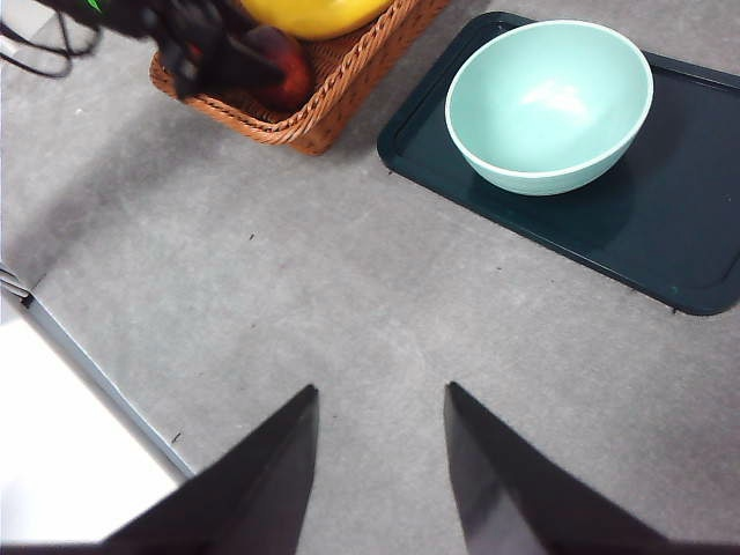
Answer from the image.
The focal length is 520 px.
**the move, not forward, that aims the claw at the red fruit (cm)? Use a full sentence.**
Move 7.8 centimetres left and 9.1 centimetres up to align with the red fruit.

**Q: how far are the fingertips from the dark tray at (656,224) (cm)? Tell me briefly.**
It measures 26.8 centimetres.

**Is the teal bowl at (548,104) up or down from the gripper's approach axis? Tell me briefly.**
Go up.

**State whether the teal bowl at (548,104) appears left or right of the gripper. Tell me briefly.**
right

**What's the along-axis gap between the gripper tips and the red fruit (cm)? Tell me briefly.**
34.0 centimetres forward.

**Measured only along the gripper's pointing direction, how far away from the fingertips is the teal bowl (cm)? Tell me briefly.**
The teal bowl is 28.5 centimetres ahead.

